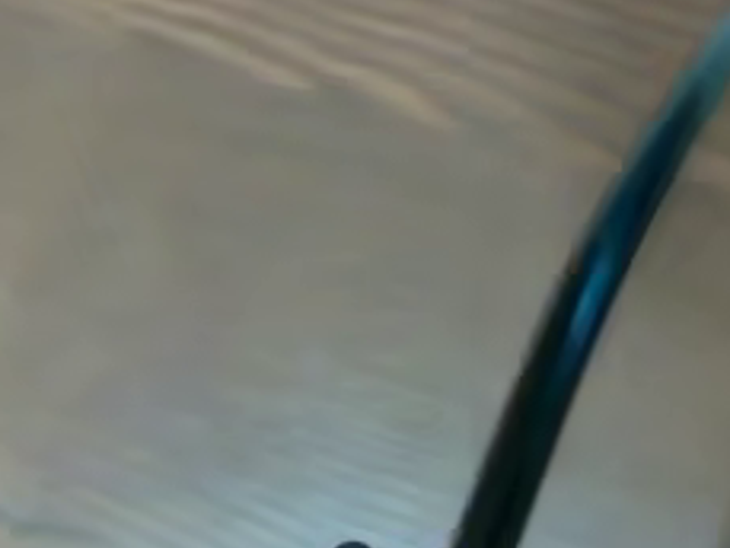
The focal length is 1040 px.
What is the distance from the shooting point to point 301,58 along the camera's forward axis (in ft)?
1.322

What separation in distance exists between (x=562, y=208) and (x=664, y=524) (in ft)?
0.384

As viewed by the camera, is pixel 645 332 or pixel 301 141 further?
pixel 301 141

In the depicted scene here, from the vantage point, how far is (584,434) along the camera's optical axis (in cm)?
36.4

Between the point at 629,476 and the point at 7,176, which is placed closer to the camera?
the point at 629,476

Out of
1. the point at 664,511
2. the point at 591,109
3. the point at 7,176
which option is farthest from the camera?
the point at 7,176

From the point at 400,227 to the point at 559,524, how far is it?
0.395 feet

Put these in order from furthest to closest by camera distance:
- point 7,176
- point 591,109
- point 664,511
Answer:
point 7,176
point 591,109
point 664,511

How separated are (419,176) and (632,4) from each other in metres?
0.105

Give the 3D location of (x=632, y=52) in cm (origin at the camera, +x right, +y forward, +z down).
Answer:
(10.2, 38.4, -8.4)

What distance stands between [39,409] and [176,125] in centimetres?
11.8

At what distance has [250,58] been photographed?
40.6 cm

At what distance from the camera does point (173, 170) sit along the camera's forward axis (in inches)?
15.83

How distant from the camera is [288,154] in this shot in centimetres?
39.7

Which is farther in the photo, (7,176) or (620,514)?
(7,176)

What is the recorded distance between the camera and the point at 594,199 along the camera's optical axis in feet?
1.237

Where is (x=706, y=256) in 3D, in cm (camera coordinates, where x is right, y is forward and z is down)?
(12.4, 36.8, -0.6)

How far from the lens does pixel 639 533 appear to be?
356 millimetres

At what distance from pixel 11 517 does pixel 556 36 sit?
10.63 inches

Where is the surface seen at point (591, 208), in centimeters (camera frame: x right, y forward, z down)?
(8.4, 37.8, -2.4)

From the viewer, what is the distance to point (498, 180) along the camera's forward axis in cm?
38.4

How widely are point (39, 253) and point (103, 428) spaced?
0.237 ft

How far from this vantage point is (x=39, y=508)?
15.25 inches
